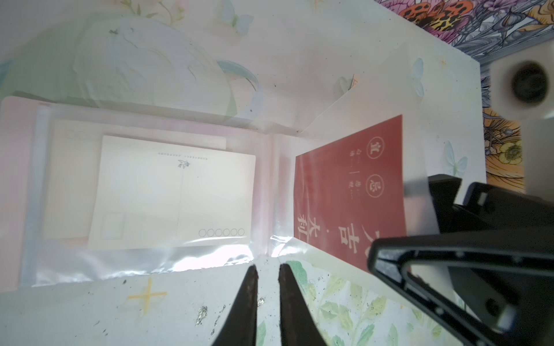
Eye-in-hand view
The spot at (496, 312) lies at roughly 8 cm from the camera.
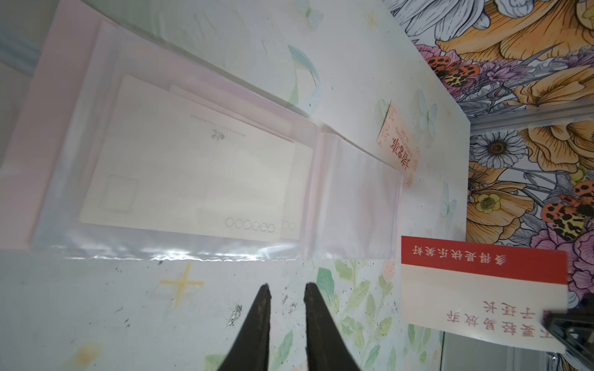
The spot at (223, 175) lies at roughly 18 cm from the camera.
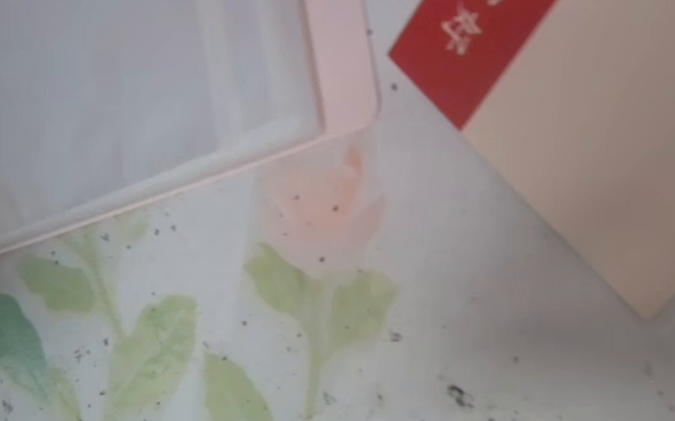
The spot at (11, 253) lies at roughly 25 cm from the camera.
